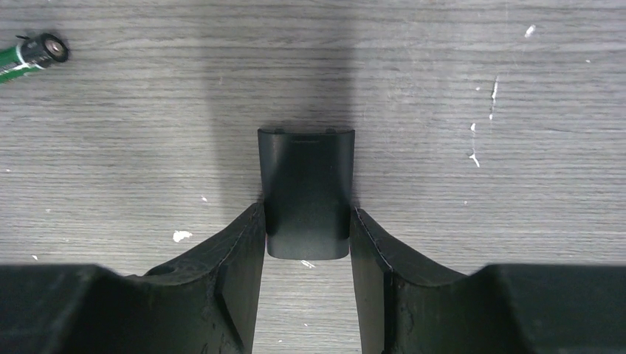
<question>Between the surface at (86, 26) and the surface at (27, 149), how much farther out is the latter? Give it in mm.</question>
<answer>24 millimeters</answer>
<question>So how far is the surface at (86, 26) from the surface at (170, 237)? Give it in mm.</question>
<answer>98 millimeters</answer>
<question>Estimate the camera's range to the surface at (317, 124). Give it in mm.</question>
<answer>131 millimeters</answer>
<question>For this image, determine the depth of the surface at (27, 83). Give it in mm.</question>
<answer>124 millimeters</answer>
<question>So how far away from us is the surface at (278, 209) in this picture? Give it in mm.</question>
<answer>137 millimeters</answer>
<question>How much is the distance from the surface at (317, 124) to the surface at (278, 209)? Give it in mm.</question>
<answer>40 millimeters</answer>
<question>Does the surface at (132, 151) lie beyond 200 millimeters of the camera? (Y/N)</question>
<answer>N</answer>
